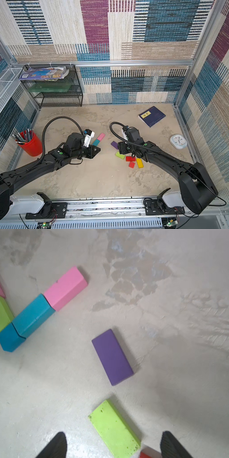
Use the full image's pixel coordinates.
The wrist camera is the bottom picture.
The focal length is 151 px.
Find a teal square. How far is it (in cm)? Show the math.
Position in the image: (10, 339)
Edge pixels: (2, 330), (17, 347)
Size in pixels = sqrt((17 - 2)^2 + (347 - 330)^2) = 23 px
Real size ≈ 3.3 cm
Depth = focal length * real size / size in pixels = 151 * 3.3 / 23 = 21.7 cm
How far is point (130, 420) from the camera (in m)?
0.181
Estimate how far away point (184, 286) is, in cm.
19.6
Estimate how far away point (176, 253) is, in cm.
20.6
